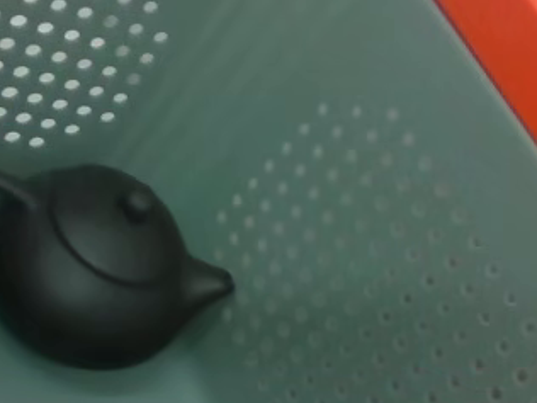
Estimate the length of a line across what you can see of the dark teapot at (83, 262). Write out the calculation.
True span ~ 8.5 cm
Edges: (2, 174), (162, 348)
Span in the image = sqrt((162 - 2)**2 + (348 - 174)**2) = 236 px
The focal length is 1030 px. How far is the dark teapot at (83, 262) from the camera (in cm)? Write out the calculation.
Distance = focal length * true span / span in the image = 1030 * 8.5 / 236 = 37.1 cm
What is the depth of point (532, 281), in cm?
29.0
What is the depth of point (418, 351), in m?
0.319
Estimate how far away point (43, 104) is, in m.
0.378
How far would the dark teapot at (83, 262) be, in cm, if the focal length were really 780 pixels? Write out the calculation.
Distance = focal length * true span / span in the image = 780 * 8.5 / 236 = 28.1 cm
